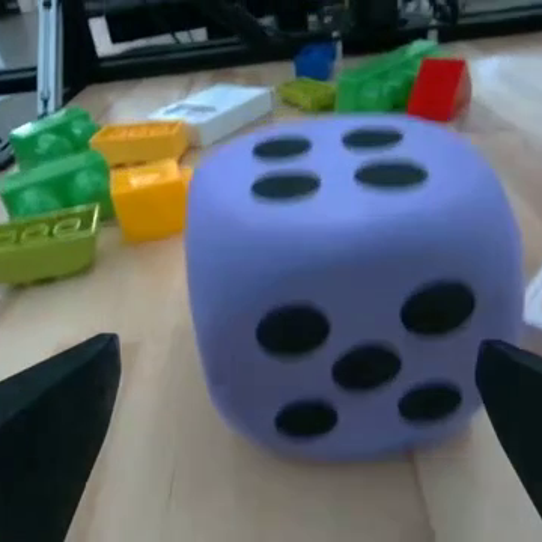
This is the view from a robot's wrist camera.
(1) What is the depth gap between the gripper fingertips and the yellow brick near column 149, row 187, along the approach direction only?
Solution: About 15.7 centimeters, forward only.
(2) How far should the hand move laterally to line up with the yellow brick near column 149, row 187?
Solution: 6.6 centimeters left to line up with the yellow brick near column 149, row 187.
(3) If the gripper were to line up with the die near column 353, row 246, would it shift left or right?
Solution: I'd say right.
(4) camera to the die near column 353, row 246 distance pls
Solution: 10.4 centimeters, roughly.
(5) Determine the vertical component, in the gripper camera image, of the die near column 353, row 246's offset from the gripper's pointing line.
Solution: Estimate: 2.4 centimeters up.
